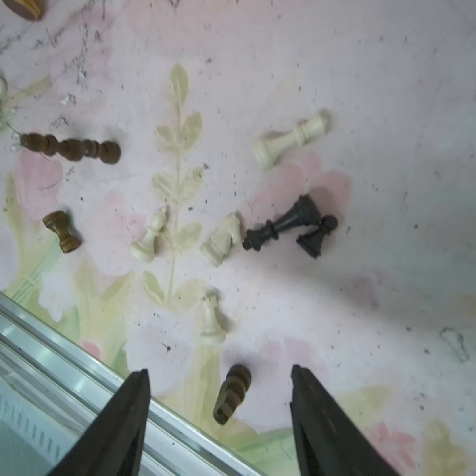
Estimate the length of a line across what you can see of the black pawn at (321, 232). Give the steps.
Actual span ≈ 2.4 cm
Edge pixels: (304, 250), (336, 218)
Span in the image = √((336 − 304)² + (250 − 218)²) = 45 px
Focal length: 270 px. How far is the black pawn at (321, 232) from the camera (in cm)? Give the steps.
Depth = focal length × actual span / span in the image = 270 × 2.4 / 45 = 14.4 cm
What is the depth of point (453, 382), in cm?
14.1
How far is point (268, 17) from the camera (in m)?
0.154
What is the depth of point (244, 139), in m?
0.167
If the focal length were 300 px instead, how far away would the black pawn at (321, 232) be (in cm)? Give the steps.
Depth = focal length × actual span / span in the image = 300 × 2.4 / 45 = 16.0 cm
